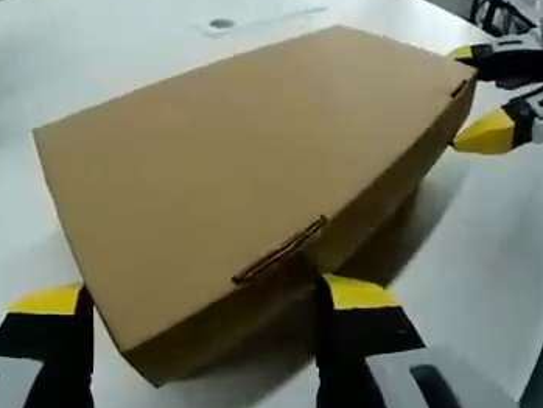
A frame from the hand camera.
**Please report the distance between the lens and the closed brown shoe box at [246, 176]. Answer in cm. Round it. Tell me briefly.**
The closed brown shoe box at [246, 176] has a depth from the camera of 12 cm.

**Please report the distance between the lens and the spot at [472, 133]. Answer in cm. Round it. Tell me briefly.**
The spot at [472, 133] has a depth from the camera of 20 cm.

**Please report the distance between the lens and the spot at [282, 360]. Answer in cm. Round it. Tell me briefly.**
The spot at [282, 360] has a depth from the camera of 20 cm.

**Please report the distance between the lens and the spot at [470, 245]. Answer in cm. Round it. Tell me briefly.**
The spot at [470, 245] has a depth from the camera of 27 cm.

